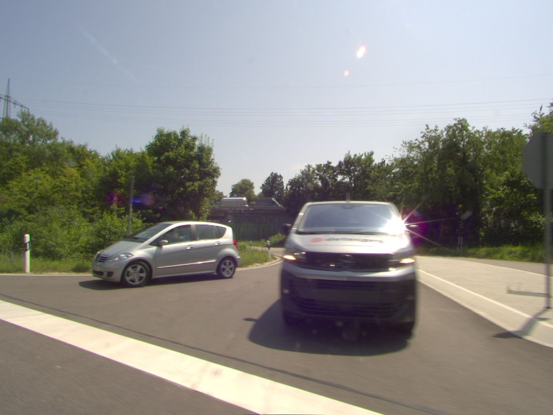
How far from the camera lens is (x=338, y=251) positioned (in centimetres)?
423

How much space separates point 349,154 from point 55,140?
39.8 m

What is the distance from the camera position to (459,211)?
107ft

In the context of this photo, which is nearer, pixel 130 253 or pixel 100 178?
pixel 130 253

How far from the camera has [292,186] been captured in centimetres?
5548

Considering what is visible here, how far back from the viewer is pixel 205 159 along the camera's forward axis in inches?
910

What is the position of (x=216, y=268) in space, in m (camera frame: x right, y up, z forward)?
(-1.66, -1.63, 9.45)

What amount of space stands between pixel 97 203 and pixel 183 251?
58.2 ft

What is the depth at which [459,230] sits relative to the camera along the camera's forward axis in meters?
33.4

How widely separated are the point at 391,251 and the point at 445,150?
29019mm

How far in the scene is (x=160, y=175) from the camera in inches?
848

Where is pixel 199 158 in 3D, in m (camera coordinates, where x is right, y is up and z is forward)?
(-5.21, 3.15, 23.07)

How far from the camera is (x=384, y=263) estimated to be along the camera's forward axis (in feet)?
13.4

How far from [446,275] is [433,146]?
2370 centimetres

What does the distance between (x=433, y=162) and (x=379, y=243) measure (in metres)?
28.8

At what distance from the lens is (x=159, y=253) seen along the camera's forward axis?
8298mm

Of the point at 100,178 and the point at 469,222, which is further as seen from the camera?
the point at 469,222

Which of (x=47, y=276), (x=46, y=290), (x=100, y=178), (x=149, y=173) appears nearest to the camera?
(x=46, y=290)

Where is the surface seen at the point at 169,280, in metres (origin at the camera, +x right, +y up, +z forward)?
(-2.89, -1.91, 9.21)

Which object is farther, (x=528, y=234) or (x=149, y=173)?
(x=528, y=234)

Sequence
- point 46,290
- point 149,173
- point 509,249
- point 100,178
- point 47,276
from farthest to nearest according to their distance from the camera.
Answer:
point 100,178 → point 509,249 → point 149,173 → point 47,276 → point 46,290

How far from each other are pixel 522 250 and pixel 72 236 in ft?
88.7

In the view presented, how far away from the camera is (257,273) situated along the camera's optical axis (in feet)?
37.0
